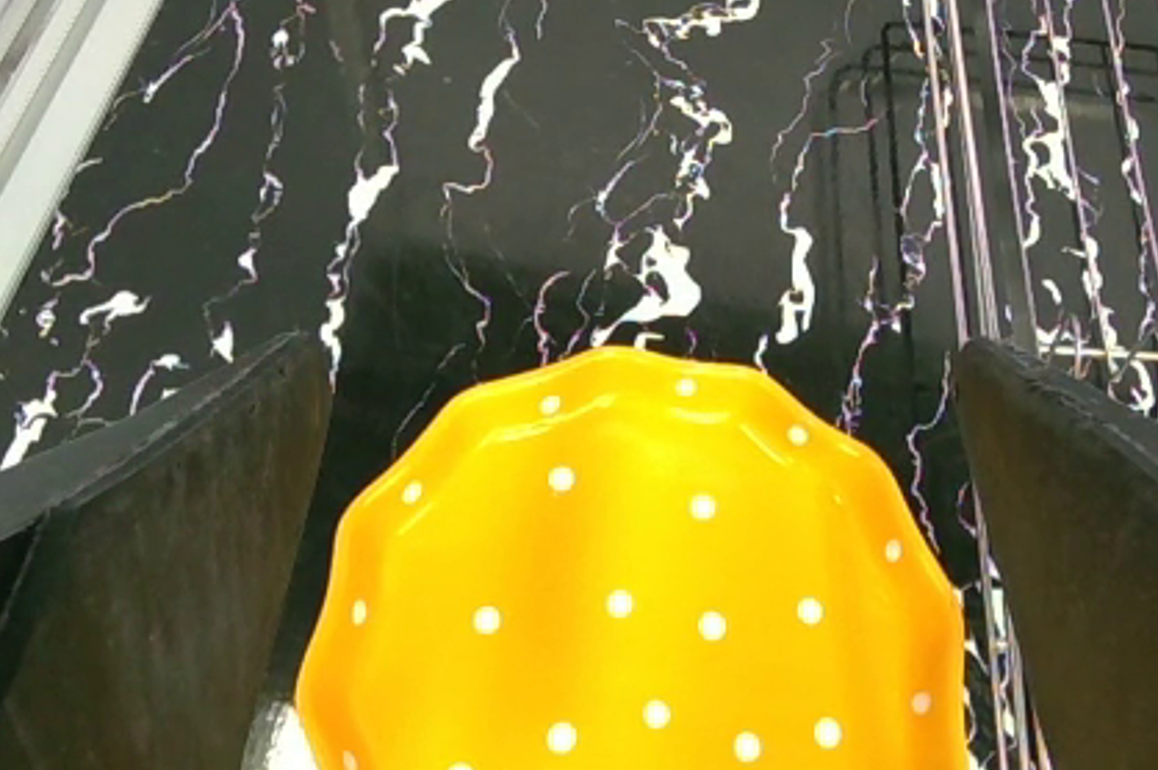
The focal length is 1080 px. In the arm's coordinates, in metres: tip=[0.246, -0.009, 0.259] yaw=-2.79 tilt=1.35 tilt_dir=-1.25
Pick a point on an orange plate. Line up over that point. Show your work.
Orange plate: pixel (638, 635)
Going straight down, the gripper lands at: (566, 604)
Gap right in the picture ≈ 0.023 m
Gap up in the picture ≈ -0.009 m
Picture right, in the arm's axes = (cos(yaw), sin(yaw)) = (cos(-2.79), sin(-2.79)) = (-0.939, -0.344)
Picture up, in the arm's axes = (-sin(yaw), cos(yaw)) = (0.344, -0.939)
Move = gap right * picture right + gap up * picture up = 0.023 * (-0.939, -0.344) + (-0.009) * (0.344, -0.939) = (-0.025, 0.001) m
New position = tip + move = (0.246, -0.009) + (-0.025, 0.001) = (0.221, -0.008) m
Distance to move = sqrt((-0.025)^2 + 0.001^2) = 0.025 m
Lined up before the move (within 0.02 m)? 0.025 >= 0.02, so no
